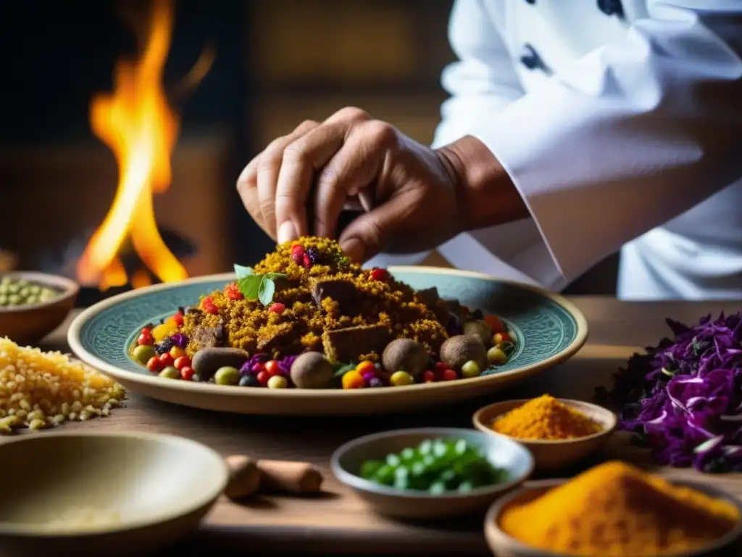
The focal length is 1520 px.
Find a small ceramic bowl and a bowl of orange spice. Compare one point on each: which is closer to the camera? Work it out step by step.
Small ceramic bowl: pixel (424, 499), depth ≈ 77.3 cm
Bowl of orange spice: pixel (549, 427), depth ≈ 85.9 cm
Comparison: 77.3 < 85.9
Closer to the camera: small ceramic bowl
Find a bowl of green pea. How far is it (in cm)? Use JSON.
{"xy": [431, 471], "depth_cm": 79.0}
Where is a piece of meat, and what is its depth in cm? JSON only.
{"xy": [354, 341], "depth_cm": 97.0}
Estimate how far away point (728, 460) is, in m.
0.87
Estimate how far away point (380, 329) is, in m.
0.98
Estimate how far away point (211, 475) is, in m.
0.78
